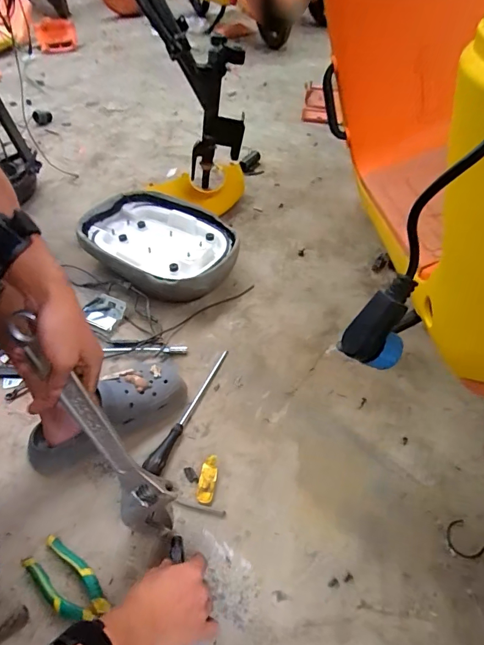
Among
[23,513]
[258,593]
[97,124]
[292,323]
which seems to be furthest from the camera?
[97,124]

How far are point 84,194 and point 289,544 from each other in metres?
1.06

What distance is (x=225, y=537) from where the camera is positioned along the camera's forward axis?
531 millimetres

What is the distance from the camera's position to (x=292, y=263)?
985mm

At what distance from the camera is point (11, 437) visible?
2.070 ft

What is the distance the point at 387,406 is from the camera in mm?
708

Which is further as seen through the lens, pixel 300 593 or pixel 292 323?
pixel 292 323

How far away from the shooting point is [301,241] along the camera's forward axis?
106.3cm

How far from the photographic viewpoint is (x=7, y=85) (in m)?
1.82

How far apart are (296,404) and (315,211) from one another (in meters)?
0.63

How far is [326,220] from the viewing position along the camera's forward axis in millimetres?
1110

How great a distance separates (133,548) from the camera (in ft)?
1.69

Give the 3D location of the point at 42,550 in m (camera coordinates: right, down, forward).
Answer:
(-0.280, 0.320, 0.505)

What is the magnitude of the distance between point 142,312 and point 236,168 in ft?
1.60

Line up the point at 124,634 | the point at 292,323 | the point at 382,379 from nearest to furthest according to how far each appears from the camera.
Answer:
the point at 124,634 < the point at 382,379 < the point at 292,323

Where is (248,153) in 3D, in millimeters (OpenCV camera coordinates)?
(16, -546, 1358)

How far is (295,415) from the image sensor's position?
68.7cm

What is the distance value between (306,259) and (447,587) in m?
0.71

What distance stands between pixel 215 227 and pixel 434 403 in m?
0.59

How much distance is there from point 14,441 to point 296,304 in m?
0.62

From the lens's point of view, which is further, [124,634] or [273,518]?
[273,518]

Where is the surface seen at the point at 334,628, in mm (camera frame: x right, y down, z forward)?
(116, 383, 464)

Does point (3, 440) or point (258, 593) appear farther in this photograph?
point (3, 440)
